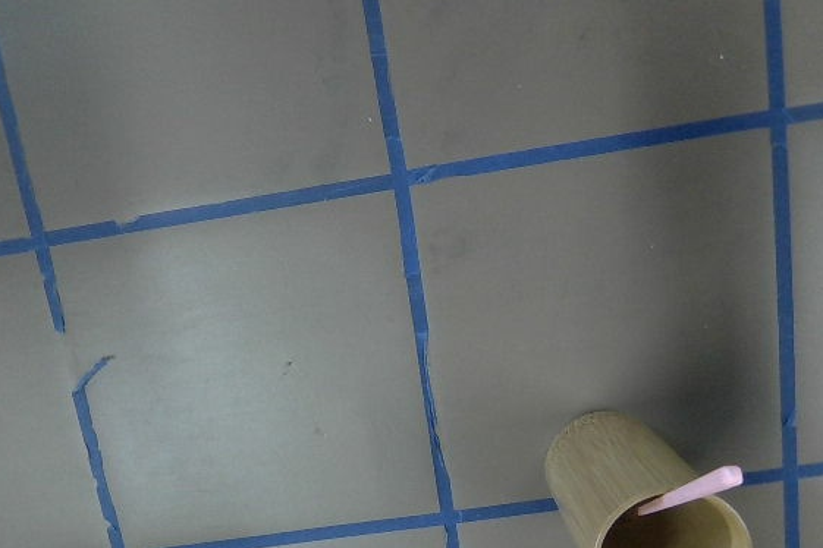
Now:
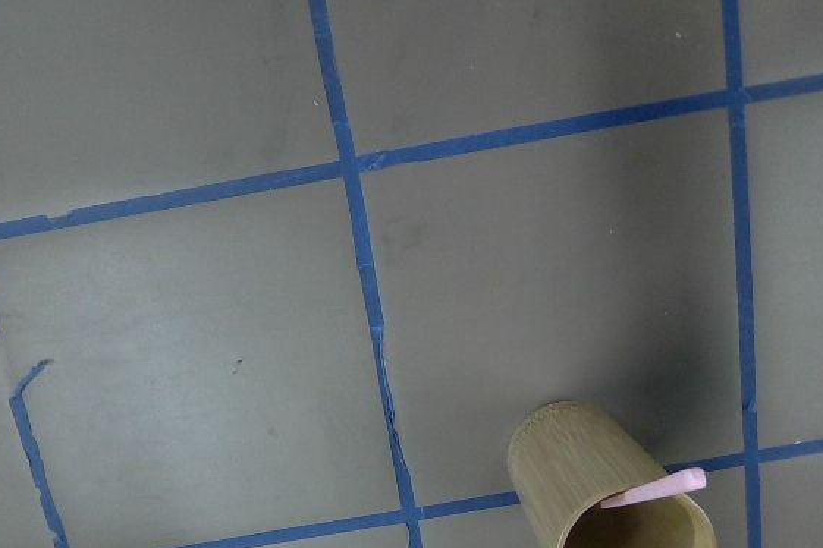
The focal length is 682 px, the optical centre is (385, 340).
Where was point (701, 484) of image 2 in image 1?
[737, 481]
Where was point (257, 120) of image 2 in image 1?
[314, 135]
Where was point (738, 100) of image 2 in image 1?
[780, 120]
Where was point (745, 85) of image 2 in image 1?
[788, 106]
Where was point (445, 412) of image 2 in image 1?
[485, 418]
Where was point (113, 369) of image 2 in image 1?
[171, 367]
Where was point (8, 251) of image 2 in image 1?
[78, 253]
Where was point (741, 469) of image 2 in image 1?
[780, 484]
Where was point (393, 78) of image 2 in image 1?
[445, 96]
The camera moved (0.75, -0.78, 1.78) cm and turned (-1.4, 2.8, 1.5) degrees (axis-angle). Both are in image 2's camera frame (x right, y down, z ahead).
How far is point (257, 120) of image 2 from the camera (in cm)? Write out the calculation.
Match in image 1: (314, 135)
Lens distortion: small
Without the rotation = (314, 135) rotated by (1.4, -2.8, -1.5) degrees = (274, 118)
Shift in x = 274 - 257 = 17 px
Pixels from centre = 274 - 385 = -111 px
Depth = (focal length × move right - pixels from centre × move ahead) / shift = (682 × 0.75 - (-111) × 1.78) / 17 = (511.5 - (-197.58)) / 17 = 709.08 / 17 = 41.7 cm
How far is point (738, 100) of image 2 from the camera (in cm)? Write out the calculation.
Match in image 1: (780, 120)
Lens distortion: small
Without the rotation = (780, 120) rotated by (1.4, -2.8, -1.5) degrees = (734, 98)
Shift in x = 734 - 738 = -4 px, too small to triangulate
Depth ≈ 40.9 cm
